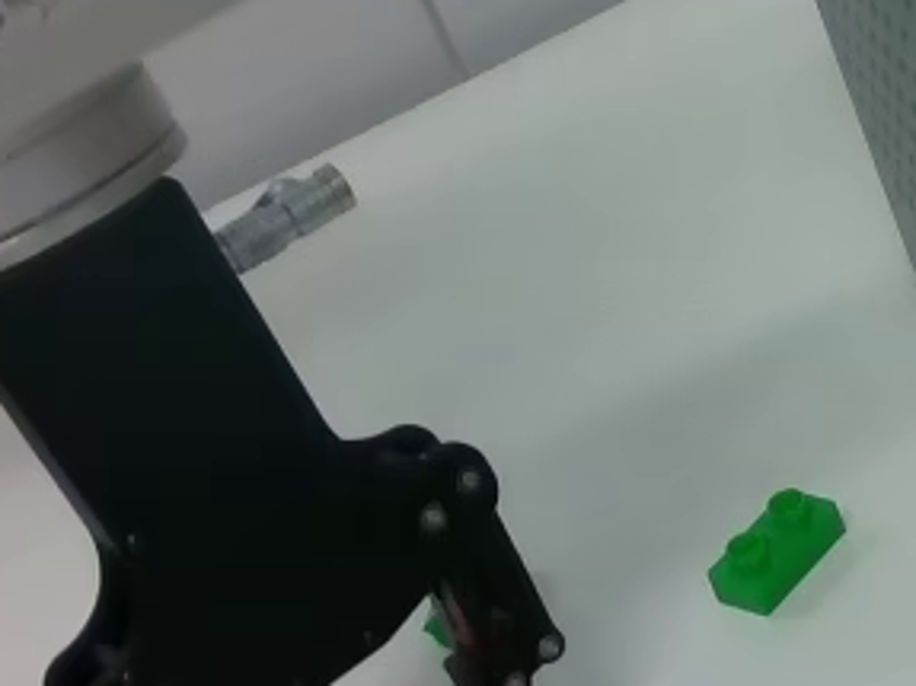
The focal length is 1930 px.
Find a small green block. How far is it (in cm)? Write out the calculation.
Pixel: (773, 556)
Opposite edges: (726, 604), (824, 500)
Apparent size = sqrt((824 - 726)**2 + (604 - 500)**2) = 143 px
Actual size ~ 3.4 cm
Depth = focal length * actual size / apparent size = 1930 * 3.4 / 143 = 45.9 cm
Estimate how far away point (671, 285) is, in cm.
58.3
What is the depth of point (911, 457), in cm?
47.0
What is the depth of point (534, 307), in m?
0.603
